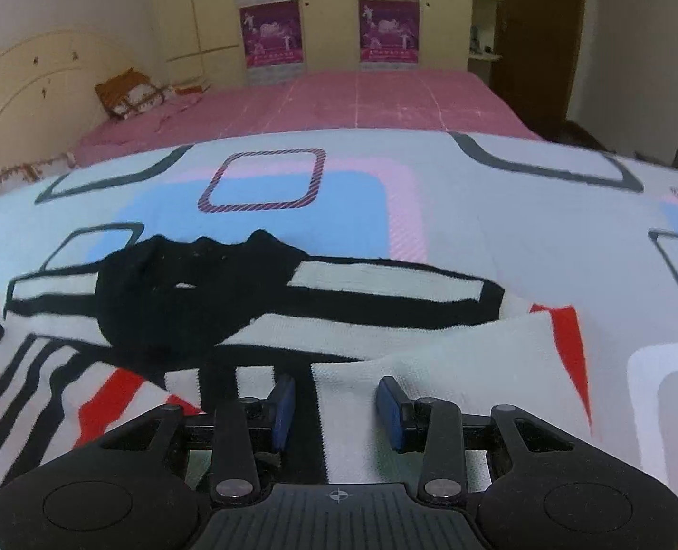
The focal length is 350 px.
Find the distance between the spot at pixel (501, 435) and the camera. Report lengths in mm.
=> About 71mm from the camera.
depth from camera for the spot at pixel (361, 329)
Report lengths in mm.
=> Roughly 191mm.
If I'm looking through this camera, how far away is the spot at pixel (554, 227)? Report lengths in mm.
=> Maybe 267mm.
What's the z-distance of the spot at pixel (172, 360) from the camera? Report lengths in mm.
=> About 183mm.
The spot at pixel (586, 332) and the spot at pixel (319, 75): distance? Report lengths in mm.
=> approx 1839mm
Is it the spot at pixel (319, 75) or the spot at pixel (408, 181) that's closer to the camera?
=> Looks like the spot at pixel (408, 181).
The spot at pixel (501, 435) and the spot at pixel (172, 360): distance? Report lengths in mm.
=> Approximately 176mm.
